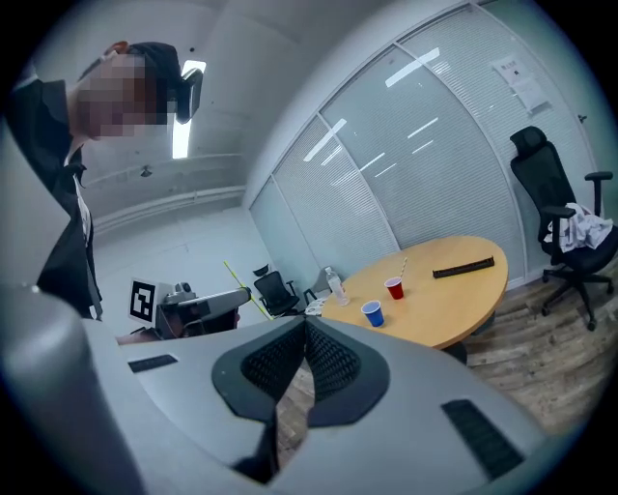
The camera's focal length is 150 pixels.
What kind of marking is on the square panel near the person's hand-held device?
A black-and-white blocky square marker.
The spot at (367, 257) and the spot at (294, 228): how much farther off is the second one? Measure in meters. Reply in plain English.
Behind the spot at (367, 257), at a greater camera distance, sits the spot at (294, 228), by 0.62 m.
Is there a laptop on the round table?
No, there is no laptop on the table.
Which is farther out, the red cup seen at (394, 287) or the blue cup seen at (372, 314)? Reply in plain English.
Between the blue cup seen at (372, 314) and the red cup seen at (394, 287), the one that lies farther from the camera is the red cup.
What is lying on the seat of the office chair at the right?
A crumpled white cloth-like item.
